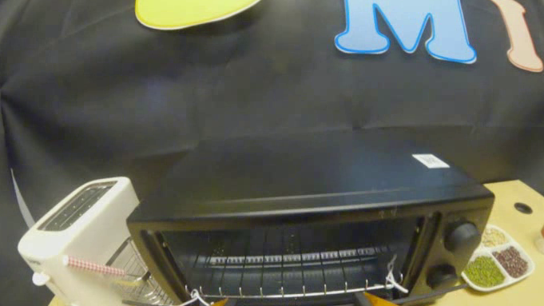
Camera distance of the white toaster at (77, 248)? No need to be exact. 9 in.
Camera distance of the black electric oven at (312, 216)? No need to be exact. 7 in.
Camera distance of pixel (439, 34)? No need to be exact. 17 in.
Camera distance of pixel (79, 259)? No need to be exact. 9 in.
